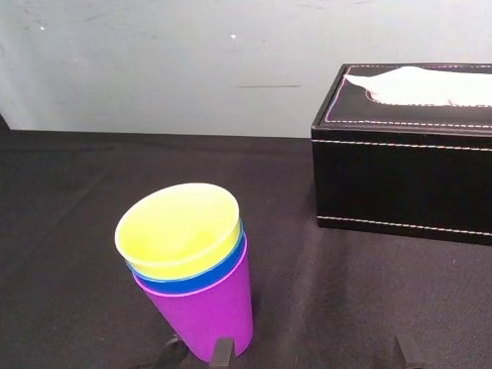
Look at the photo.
gripper aperture needed for the yellow-green cup @ column 181, row 230 in mm? Number only.
60

What is the distance between the camera and the purple cup @ column 211, row 312 in mm? Number only.
208

Find the distance between the yellow-green cup @ column 181, row 230 and the camera. (Unit: mm) Number only.
232

